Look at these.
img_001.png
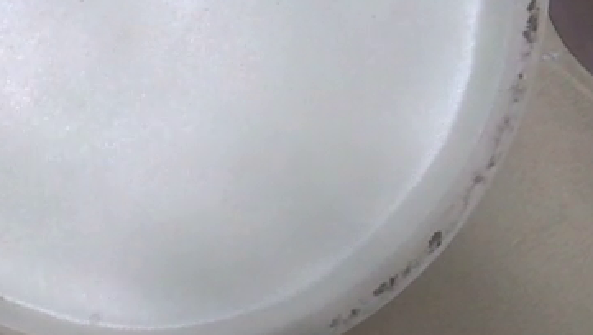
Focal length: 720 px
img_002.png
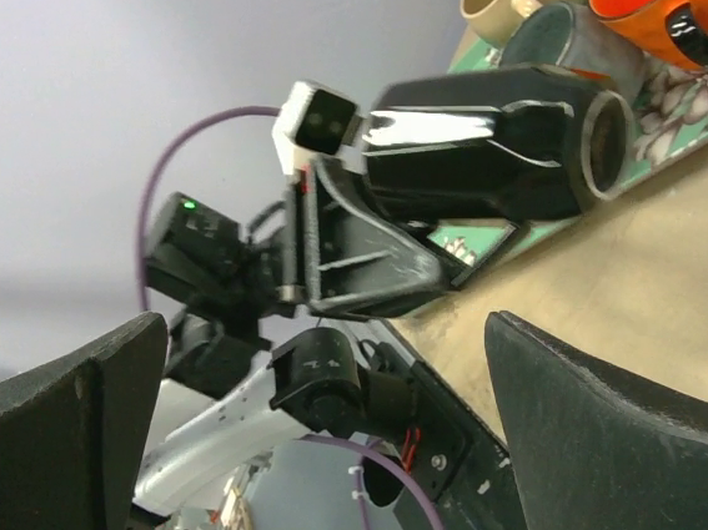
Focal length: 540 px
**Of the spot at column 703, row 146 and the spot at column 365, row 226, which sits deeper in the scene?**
the spot at column 703, row 146

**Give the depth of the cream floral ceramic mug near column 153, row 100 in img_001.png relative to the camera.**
8.8 cm

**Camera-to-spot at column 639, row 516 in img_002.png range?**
7.7 cm

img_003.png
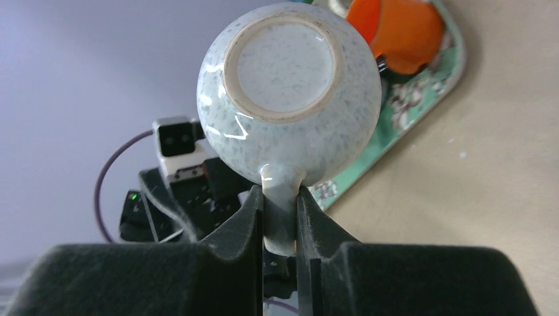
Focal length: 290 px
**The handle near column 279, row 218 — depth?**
12.0 cm

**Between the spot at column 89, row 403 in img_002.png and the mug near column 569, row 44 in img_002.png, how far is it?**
39.0 cm

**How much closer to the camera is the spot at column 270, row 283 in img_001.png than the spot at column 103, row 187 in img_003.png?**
58.6 cm

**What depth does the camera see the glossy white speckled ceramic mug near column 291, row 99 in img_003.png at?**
11.6 cm

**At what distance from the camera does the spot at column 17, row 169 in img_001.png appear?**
8.6 cm

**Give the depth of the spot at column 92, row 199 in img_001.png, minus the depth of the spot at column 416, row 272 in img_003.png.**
5.5 cm

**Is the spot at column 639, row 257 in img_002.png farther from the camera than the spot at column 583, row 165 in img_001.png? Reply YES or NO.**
YES

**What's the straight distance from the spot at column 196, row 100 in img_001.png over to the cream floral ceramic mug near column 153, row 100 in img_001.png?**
0.5 cm

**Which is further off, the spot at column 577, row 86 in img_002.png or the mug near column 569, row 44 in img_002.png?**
the mug near column 569, row 44 in img_002.png

